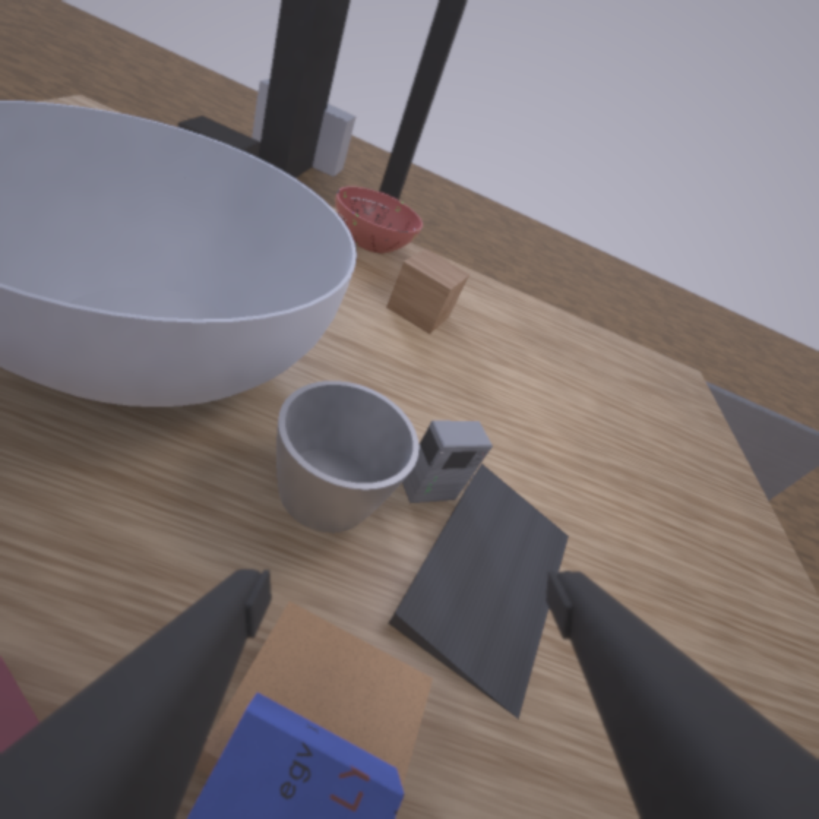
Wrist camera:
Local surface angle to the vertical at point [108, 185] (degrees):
22°
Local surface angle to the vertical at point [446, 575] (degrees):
81°
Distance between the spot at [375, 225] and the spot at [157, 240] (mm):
227 mm
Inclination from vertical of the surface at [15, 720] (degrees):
90°
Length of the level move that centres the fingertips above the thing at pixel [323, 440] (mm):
131 mm
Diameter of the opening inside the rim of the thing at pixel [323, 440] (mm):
73 mm
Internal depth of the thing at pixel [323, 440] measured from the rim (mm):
50 mm
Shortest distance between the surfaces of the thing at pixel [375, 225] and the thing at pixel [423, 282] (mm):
53 mm
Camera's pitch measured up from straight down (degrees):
51°
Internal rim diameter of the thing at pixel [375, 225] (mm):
101 mm
